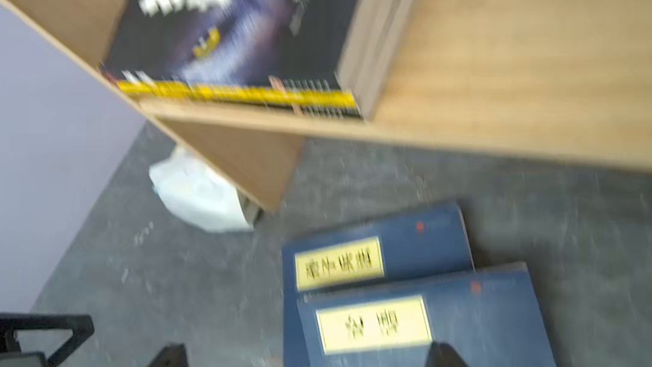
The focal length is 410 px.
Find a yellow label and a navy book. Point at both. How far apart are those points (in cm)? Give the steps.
Yellow label: pixel (348, 262), depth ~ 38.9 cm
Navy book: pixel (373, 330), depth ~ 33.0 cm
Gap in the image plane ~ 3.7 cm
Depth gap = 38.9 - 33.0 = 5.9 cm
Straight-line distance = sqrt(gap in the image plane**2 + depth gap**2) = sqrt(3.7**2 + 5.9**2) = 7.0 cm
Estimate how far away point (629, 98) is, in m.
0.156
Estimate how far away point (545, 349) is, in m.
0.278
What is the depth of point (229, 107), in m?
0.270
